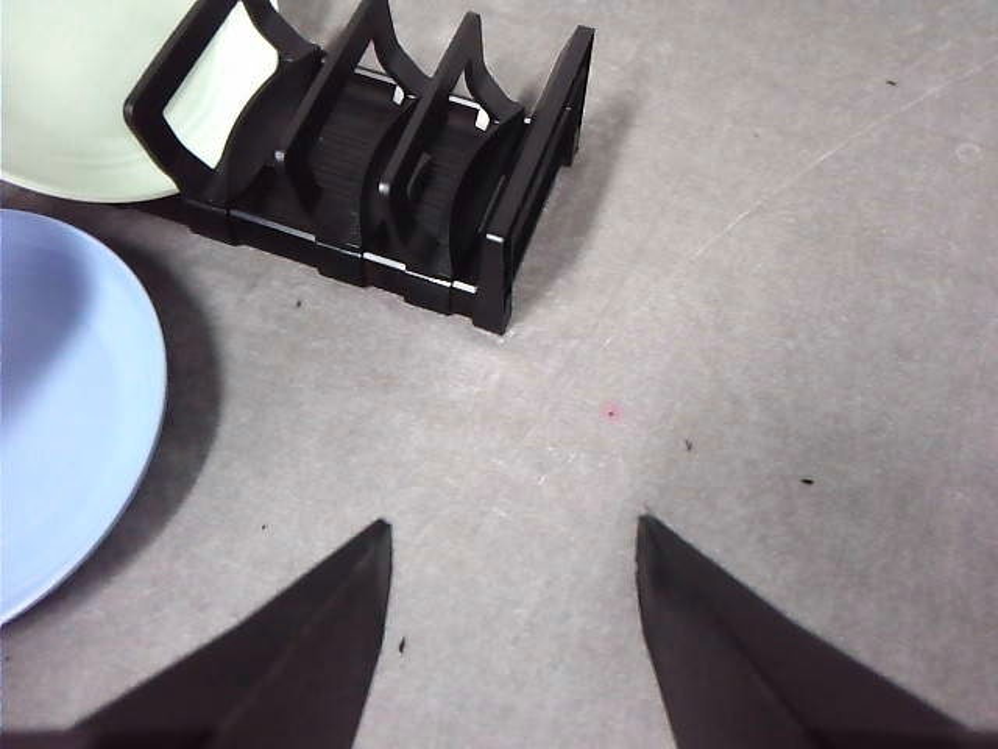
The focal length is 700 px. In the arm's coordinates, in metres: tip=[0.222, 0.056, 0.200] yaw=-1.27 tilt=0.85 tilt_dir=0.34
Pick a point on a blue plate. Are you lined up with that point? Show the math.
Blue plate: at (64, 406)
Spot straight below the gripper: (525, 652)
Gap right in the image ≈ -0.206 m
Gap up in the image ≈ 0.098 m
Image right, in the arm's axes = (cos(yaw), sin(yaw)) = (cos(-1.27), sin(-1.27)) = (0.296, -0.955)
Image up, in the arm's axes = (-sin(yaw), cos(yaw)) = (0.955, 0.296)
Move = gap right × image right + gap up × image up = -0.206 × (0.296, -0.955) + 0.098 × (0.955, 0.296) = (0.033, 0.226) m
New position = tip + move = (0.222, 0.056) + (0.033, 0.226) = (0.255, 0.282) m
Length of the move = √(0.033² + 0.226²) = 0.228 m
Lined up (within 0.02 m)? 0.228 ≥ 0.02, so no
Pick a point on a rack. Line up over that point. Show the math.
Rack: at (404, 173)
Spot straight below the gripper: (525, 652)
Gap right in the image ≈ -0.048 m
Gap up in the image ≈ 0.169 m
Image right, in the arm's axes = (cos(yaw), sin(yaw)) = (cos(-1.27), sin(-1.27)) = (0.296, -0.955)
Image up, in the arm's axes = (-sin(yaw), cos(yaw)) = (0.955, 0.296)
Move = gap right × image right + gap up × image up = -0.048 × (0.296, -0.955) + 0.169 × (0.955, 0.296) = (0.147, 0.096) m
New position = tip + move = (0.222, 0.056) + (0.147, 0.096) = (0.369, 0.152) m
Length of the move = √(0.147² + 0.096²) = 0.176 m
Lined up to begin with (within 0.02 m)? 0.176 ≥ 0.02, so no
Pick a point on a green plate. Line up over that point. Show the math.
Green plate: at (80, 111)
Spot straight below the gripper: (525, 652)
Gap right in the image ≈ -0.204 m
Gap up in the image ≈ 0.221 m
Image right, in the arm's axes = (cos(yaw), sin(yaw)) = (cos(-1.27), sin(-1.27)) = (0.296, -0.955)
Image up, in the arm's axes = (-sin(yaw), cos(yaw)) = (0.955, 0.296)
Move = gap right × image right + gap up × image up = -0.204 × (0.296, -0.955) + 0.221 × (0.955, 0.296) = (0.151, 0.260) m
New position = tip + move = (0.222, 0.056) + (0.151, 0.260) = (0.373, 0.316) m
Length of the move = √(0.151² + 0.260²) = 0.301 m
Lined up to begin with (within 0.02 m)? 0.301 ≥ 0.02, so no
